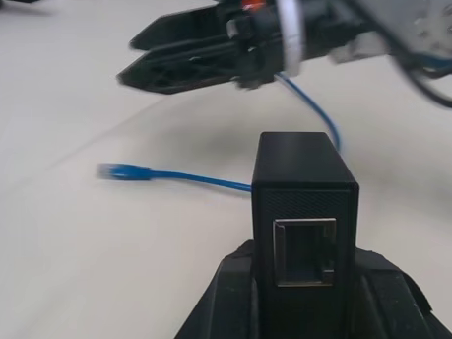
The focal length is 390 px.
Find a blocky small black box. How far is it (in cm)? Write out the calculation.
Location: (304, 233)
Endpoints: (255, 272), (353, 272)
Span in pixels = 353 - 255 = 98 px
Real span ≈ 1.9 cm
Depth = focal length × real span / span in pixels = 390 × 1.9 / 98 = 7.6 cm
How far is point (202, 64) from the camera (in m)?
0.233
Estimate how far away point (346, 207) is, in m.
0.075
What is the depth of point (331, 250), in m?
0.076
